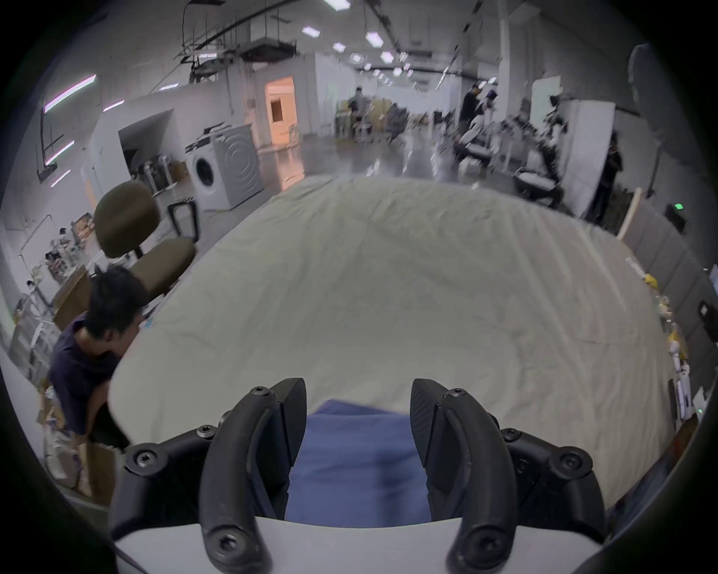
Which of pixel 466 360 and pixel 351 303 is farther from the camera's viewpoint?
pixel 351 303

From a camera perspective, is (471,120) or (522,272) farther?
(471,120)

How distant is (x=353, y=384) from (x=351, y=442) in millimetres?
86

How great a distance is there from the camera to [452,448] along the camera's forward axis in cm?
5.9

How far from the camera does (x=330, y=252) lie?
1.663ft

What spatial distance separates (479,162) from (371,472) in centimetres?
369.9

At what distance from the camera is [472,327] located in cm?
34.1

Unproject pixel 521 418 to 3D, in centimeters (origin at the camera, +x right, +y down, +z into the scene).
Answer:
(24.3, 19.6, 21.8)

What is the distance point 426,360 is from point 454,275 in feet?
0.705

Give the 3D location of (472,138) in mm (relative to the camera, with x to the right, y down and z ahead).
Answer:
(1989, -2649, 2806)

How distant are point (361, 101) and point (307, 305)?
608.7 cm

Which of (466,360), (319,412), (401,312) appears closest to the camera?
(319,412)

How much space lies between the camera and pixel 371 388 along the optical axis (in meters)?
0.282

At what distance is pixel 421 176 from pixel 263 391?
10.090 feet

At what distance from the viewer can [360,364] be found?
0.310 metres

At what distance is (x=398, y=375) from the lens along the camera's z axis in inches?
11.59

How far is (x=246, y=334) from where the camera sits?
350mm

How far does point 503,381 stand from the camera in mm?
266

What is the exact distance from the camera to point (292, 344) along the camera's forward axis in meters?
0.335

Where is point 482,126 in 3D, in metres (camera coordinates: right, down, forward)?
(2.110, -2.777, 2.545)

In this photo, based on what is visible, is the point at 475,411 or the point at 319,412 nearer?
the point at 475,411

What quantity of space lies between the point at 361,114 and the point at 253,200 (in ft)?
14.085

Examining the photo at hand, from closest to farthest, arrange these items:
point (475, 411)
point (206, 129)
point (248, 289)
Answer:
1. point (475, 411)
2. point (248, 289)
3. point (206, 129)
